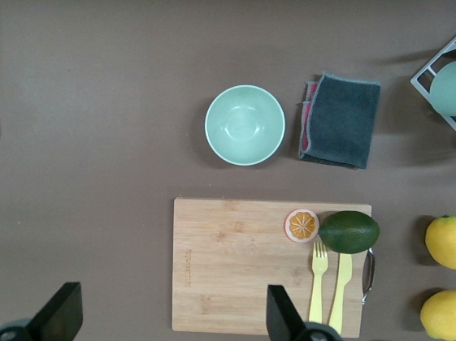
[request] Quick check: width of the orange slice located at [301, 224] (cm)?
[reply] Around 5.5 cm.
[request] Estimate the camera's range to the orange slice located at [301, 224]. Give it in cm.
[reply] Around 52.0 cm.
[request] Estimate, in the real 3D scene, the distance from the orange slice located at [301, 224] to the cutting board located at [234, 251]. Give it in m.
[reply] Around 0.121 m.
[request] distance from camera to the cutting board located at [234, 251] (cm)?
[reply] Around 53.4 cm.
